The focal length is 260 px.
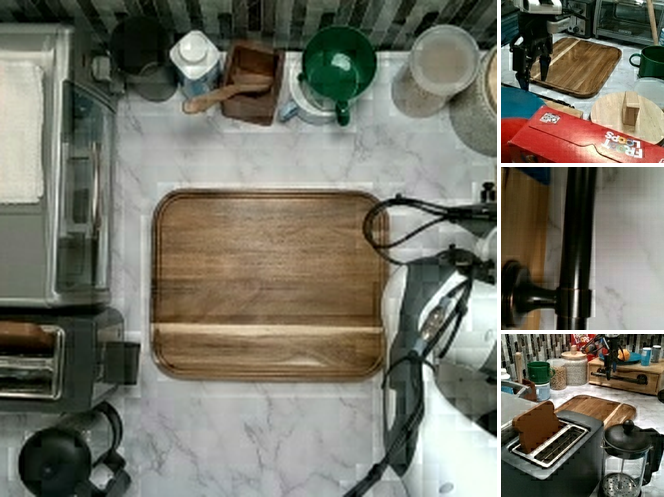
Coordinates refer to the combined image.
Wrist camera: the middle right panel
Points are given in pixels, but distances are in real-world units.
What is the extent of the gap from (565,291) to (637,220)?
0.410 feet

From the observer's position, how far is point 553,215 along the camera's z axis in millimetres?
274

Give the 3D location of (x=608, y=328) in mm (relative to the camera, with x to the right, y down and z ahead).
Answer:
(26, 79, 262)

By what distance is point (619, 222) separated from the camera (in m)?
0.270

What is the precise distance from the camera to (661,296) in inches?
10.25

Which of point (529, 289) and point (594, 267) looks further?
point (594, 267)

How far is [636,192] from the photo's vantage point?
0.271 metres

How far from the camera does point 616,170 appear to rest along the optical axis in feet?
0.903

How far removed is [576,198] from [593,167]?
2.5 centimetres

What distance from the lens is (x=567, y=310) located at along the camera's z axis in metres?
0.177

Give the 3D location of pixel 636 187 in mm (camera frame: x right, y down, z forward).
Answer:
(53, -61, 272)

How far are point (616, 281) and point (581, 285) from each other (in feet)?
0.305

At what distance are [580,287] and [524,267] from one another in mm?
46

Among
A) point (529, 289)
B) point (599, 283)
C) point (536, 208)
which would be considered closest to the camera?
point (529, 289)

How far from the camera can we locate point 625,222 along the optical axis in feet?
0.885

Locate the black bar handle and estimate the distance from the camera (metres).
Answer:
[576,237], 0.182 metres

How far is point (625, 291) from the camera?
0.865 ft

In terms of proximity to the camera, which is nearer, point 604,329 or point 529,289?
point 529,289
